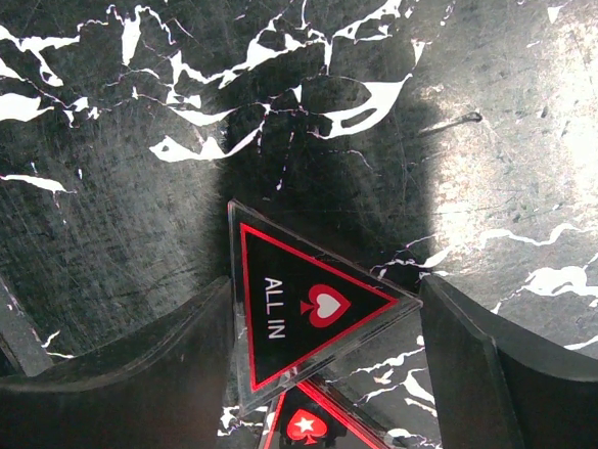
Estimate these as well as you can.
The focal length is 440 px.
> Estimate depth: pixel (577, 13). Give it in m. No need to be exact. Leave out the unit.
0.12
> Estimate depth: pixel (442, 236). Give it in m. No need to be exact. Leave out the unit.
0.14
> Estimate depth: pixel (315, 19). Give it in m. No need to be exact. Leave out the unit.
0.12
> Estimate depth: pixel (427, 269). Give it in m. No need to be exact. Leave out the unit.
0.15
> Estimate depth: pixel (174, 258). Give it in m. No need to be exact. Leave out the unit.
0.15
> Estimate depth: pixel (70, 54). Give it in m. No need to be exact. Leave out the unit.
0.13
> Tell me how far into the scene pixel (40, 263) sits, measured from the camera. Give it in m. No need to be exact. Leave out the unit.
0.16
> Please estimate how far pixel (174, 258) lies from pixel (427, 269). Give it in m. No need to be exact. Leave out the unit.
0.09
